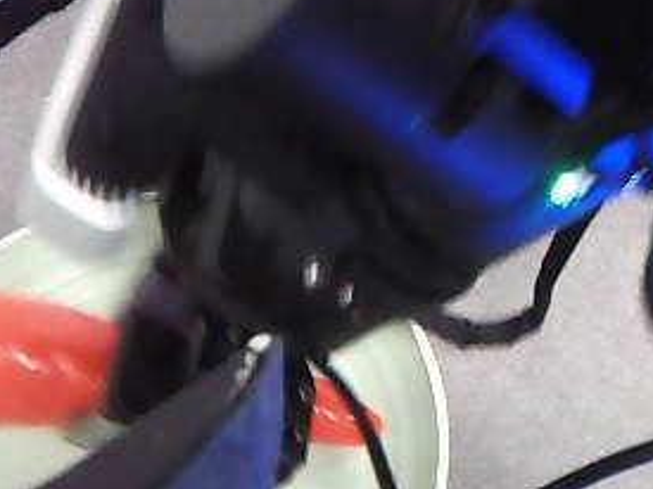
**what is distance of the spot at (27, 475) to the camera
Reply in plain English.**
The spot at (27, 475) appears at a camera distance of 411 mm.

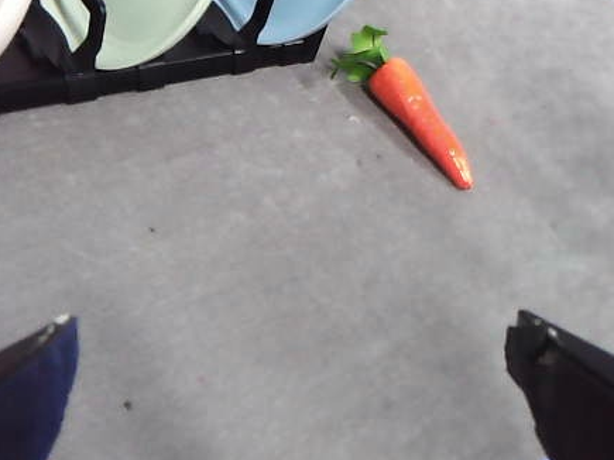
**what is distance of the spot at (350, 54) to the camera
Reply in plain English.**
The spot at (350, 54) appears at a camera distance of 605 mm.

